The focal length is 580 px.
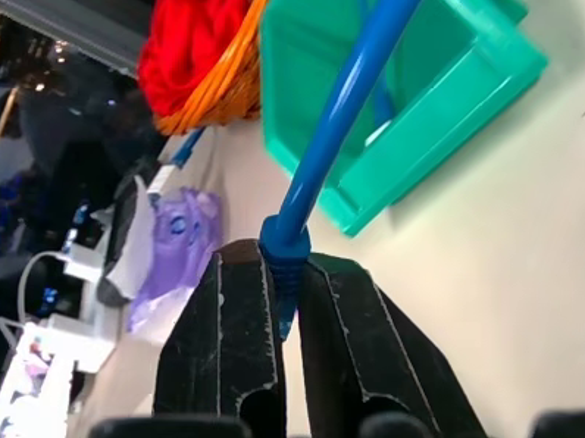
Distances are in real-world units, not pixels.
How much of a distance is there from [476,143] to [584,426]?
221 mm

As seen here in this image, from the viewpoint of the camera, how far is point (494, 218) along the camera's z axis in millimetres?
245

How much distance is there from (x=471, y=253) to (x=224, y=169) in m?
0.34

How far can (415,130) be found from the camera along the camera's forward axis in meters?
0.25

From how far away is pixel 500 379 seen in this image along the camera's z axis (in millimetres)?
215

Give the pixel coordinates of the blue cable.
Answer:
(365, 77)

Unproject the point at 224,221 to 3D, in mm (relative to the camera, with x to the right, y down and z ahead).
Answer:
(-61, 2, 507)

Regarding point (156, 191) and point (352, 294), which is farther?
point (156, 191)

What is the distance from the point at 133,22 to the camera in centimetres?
96.7

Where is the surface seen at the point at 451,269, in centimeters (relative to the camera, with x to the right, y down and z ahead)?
(6.8, 2.2, 25.4)

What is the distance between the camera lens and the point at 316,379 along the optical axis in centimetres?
8.8

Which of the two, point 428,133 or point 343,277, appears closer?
point 343,277

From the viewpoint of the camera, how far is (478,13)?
0.25 metres

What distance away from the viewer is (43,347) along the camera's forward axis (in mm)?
635

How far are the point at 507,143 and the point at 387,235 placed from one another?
0.245 ft

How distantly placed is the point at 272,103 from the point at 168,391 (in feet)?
0.94

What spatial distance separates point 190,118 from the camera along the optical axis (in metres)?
0.43

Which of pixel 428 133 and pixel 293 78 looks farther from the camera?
pixel 293 78
